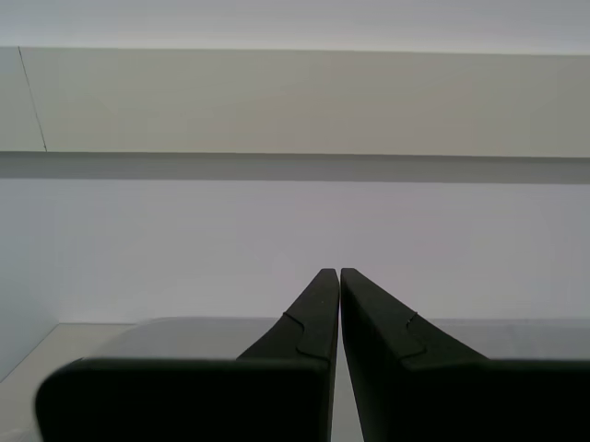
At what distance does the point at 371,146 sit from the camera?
0.44m

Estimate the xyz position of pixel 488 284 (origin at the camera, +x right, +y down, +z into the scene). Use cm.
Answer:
(29.9, 9.6, 58.0)

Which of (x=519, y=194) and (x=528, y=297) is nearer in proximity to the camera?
(x=519, y=194)

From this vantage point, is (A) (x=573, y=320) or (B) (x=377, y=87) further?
(A) (x=573, y=320)

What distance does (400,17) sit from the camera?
1.365 feet

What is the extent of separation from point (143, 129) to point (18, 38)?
0.574 ft

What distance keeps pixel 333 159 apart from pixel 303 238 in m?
0.13

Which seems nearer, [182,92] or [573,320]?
[182,92]

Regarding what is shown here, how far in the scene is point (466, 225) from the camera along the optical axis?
0.54m

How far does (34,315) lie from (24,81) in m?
0.39

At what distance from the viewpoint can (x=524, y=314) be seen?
0.60 metres

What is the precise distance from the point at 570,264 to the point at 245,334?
0.52 metres

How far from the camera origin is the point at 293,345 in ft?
0.20

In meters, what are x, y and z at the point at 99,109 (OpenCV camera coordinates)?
(-0.238, -0.135, 0.421)

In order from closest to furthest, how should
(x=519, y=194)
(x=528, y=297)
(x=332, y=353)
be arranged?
1. (x=332, y=353)
2. (x=519, y=194)
3. (x=528, y=297)

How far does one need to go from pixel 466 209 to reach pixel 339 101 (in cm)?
25.7

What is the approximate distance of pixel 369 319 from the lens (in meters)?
0.07

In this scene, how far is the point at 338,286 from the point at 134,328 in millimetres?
594

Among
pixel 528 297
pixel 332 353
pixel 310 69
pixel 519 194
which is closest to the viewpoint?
pixel 332 353

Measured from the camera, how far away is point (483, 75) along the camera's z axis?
1.342 feet

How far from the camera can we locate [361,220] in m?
0.54

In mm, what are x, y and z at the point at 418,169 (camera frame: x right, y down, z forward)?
(163, -76, 507)

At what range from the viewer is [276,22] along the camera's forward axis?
0.42m
